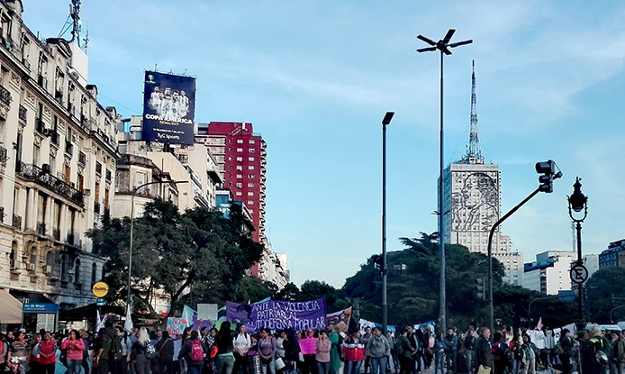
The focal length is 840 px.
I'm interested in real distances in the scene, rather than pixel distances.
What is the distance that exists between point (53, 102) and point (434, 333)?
1019 inches

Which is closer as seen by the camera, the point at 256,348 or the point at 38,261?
the point at 256,348

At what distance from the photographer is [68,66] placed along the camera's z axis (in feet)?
166

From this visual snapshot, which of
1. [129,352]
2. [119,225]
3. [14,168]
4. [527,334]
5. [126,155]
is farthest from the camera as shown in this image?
[126,155]

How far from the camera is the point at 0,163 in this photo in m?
39.5

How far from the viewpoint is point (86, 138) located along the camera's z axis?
53.0 m

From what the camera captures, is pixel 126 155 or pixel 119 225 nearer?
pixel 119 225

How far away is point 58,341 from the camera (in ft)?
73.7

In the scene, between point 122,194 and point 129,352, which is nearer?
point 129,352

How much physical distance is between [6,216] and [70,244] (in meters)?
8.89

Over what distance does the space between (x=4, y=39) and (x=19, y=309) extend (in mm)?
12688

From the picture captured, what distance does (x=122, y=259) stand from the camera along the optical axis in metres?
47.1

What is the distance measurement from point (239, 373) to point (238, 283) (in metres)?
29.2

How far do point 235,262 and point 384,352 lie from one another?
104ft

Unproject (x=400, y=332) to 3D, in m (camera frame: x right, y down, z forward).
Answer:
(2.43, 4.04, 23.10)

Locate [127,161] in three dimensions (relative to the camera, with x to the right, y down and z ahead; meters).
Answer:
(-14.72, -2.01, 66.52)

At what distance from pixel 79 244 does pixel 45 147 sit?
25.3 ft

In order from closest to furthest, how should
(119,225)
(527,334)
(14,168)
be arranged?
(527,334) < (14,168) < (119,225)

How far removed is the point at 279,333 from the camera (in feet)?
77.8

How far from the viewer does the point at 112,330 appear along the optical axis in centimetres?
1865

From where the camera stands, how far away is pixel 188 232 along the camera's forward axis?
1957 inches

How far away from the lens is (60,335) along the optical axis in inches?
953

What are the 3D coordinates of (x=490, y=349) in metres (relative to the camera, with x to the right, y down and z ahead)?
(3.84, 3.50, 18.01)
